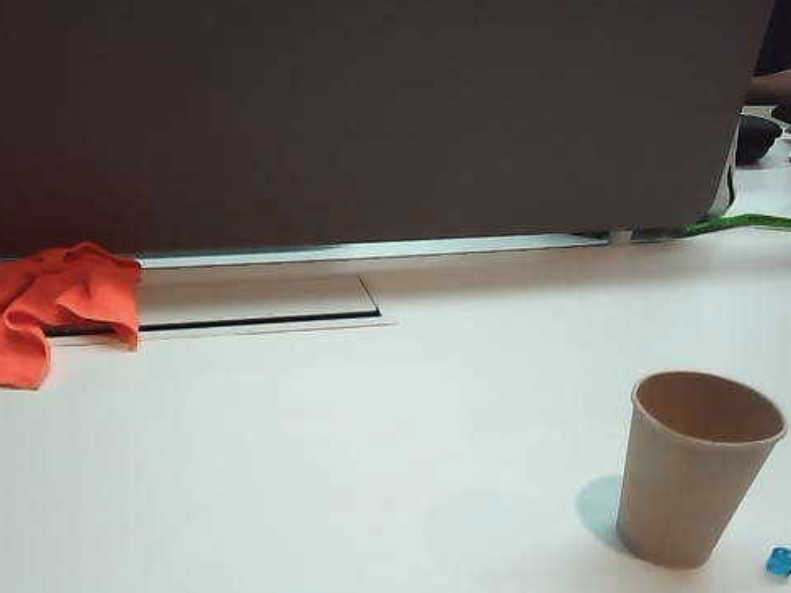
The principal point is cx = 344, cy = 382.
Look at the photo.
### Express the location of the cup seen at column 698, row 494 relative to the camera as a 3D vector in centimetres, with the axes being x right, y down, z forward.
[18.0, 5.7, 37.9]

